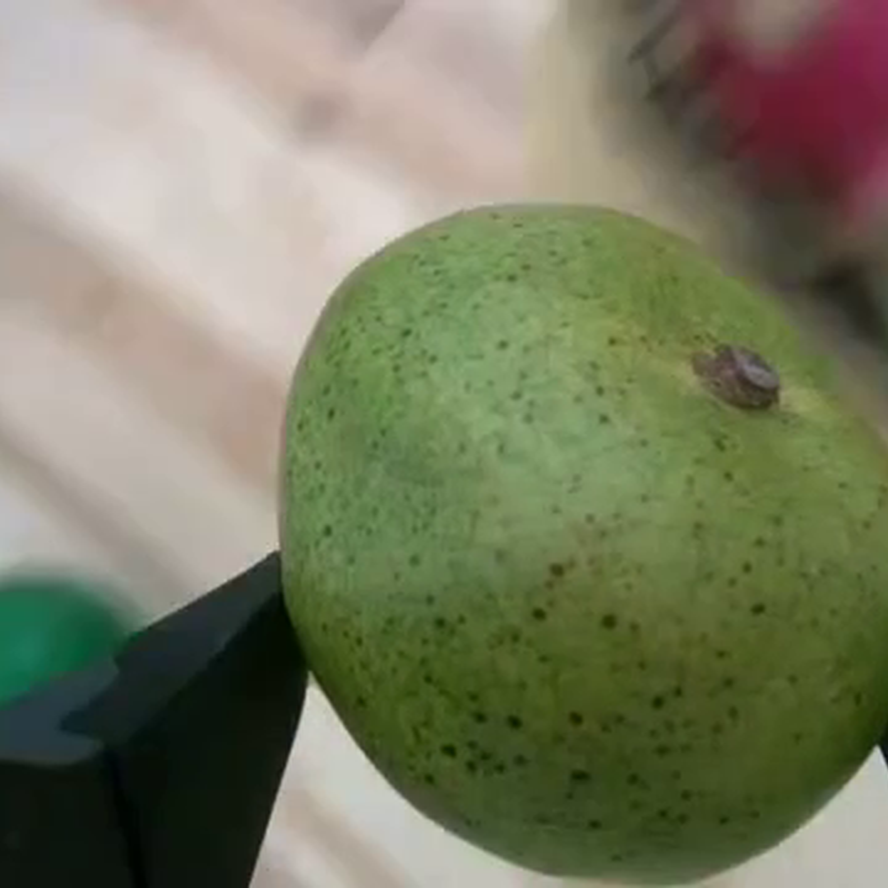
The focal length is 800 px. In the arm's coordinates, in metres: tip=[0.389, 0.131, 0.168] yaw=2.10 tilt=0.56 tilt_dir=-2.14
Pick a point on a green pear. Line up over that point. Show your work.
Green pear: at (603, 543)
Going straight down, the gripper lands at: (568, 585)
Error right in the image ≈ 0.011 m
Error up in the image ≈ 0.005 m
Image right, in the arm's axes = (cos(yaw), sin(yaw)) = (cos(2.10), sin(2.10)) = (-0.505, 0.863)
Image up, in the arm's axes = (-sin(yaw), cos(yaw)) = (-0.863, -0.505)
Move = error right × image right + error up × image up = 0.011 × (-0.505, 0.863) + 0.005 × (-0.863, -0.505) = (-0.010, 0.007) m
New position = tip + move = (0.389, 0.131) + (-0.010, 0.007) = (0.379, 0.138) m
Length of the move = √((-0.010)² + 0.007²) = 0.012 m
Already lined up (within 0.02 m)? 0.012 < 0.02, so yes
